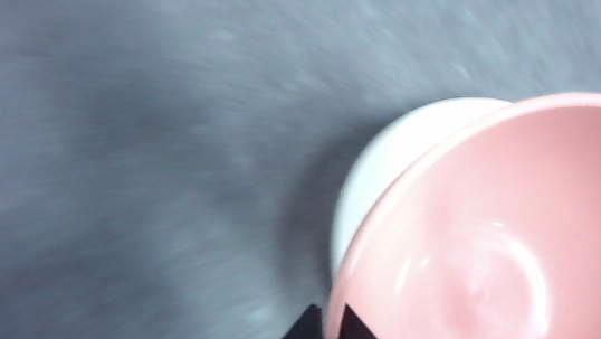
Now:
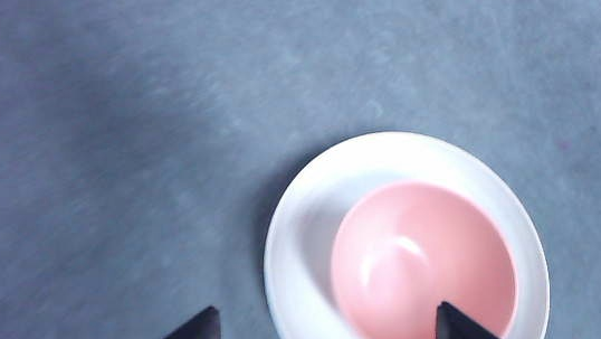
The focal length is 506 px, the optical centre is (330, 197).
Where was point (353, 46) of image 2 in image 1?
[438, 2]
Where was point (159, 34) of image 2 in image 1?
out of view
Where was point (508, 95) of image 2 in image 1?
out of view
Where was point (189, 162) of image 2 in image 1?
[251, 117]
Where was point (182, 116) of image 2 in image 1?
[246, 65]
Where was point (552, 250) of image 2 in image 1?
out of view
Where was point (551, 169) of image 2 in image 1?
out of view
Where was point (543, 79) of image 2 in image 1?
out of view
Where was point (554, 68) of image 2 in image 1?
out of view
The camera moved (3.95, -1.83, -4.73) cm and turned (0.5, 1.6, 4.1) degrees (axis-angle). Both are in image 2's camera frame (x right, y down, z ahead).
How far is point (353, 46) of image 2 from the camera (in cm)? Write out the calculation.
Match in image 1: (438, 2)
Lens distortion: small
Without the rotation = (438, 2) rotated by (-0.5, -1.6, -4.1) degrees = (409, 1)
Shift in x = 409 - 353 = 56 px
Pixels from centre = 409 - 330 = 79 px
Depth = (focal length * move right - pixels from centre * move ahead) / shift = (506 * 3.95 - 79 * (-4.73)) / 56 = (1998.7 - (-373.67)) / 56 = 2372.37 / 56 = 42.4 cm
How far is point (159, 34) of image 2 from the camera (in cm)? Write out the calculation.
Match in image 1: out of view, so can't triangulate
Depth by eye ~ 38.6 cm
